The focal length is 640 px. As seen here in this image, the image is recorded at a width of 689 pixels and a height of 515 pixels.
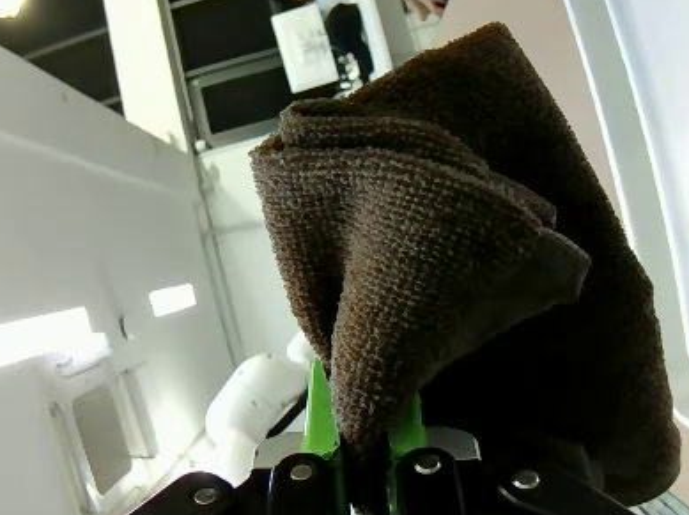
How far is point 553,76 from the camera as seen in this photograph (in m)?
0.582

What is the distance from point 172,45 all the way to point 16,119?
2952mm

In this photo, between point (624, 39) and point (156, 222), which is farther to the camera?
point (156, 222)

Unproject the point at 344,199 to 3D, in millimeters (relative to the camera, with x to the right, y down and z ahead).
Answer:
(0, -11, 122)

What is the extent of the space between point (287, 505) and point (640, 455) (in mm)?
104

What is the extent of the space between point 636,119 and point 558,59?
0.156m

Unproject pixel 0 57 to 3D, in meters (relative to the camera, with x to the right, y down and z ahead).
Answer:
(-1.764, -0.994, 2.872)

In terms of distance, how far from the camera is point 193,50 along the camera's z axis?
5775 millimetres

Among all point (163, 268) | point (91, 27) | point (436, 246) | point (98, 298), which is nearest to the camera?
point (436, 246)

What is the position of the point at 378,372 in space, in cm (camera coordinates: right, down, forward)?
(0.6, 2.0, 11.3)

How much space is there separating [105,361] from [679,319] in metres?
3.373

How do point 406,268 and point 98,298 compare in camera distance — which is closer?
point 406,268

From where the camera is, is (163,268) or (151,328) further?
(163,268)

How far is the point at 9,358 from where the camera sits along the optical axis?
2.479 meters

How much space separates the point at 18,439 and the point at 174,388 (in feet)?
6.214

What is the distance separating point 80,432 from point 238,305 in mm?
3076

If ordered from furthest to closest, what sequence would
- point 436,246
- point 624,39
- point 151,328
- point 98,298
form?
point 151,328 → point 98,298 → point 624,39 → point 436,246

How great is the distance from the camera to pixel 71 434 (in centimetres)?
280.0

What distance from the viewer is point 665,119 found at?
387 mm

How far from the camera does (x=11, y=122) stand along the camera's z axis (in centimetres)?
289.7

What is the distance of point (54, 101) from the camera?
3.440 meters

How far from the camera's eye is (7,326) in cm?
253.6

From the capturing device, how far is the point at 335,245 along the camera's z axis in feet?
0.416
